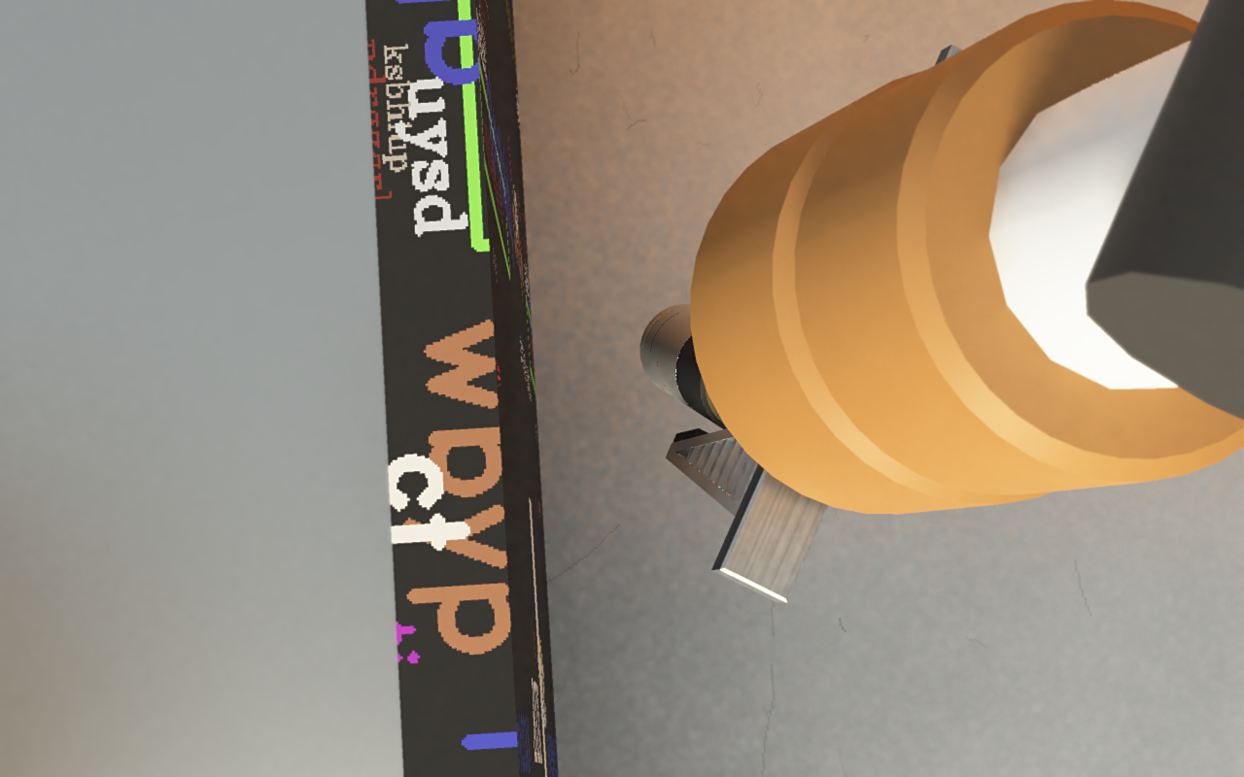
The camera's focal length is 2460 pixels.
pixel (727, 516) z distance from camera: 69.8 cm.
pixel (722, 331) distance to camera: 41.0 cm.
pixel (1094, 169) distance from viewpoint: 30.9 cm.
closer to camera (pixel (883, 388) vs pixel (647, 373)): Pixel (883, 388).
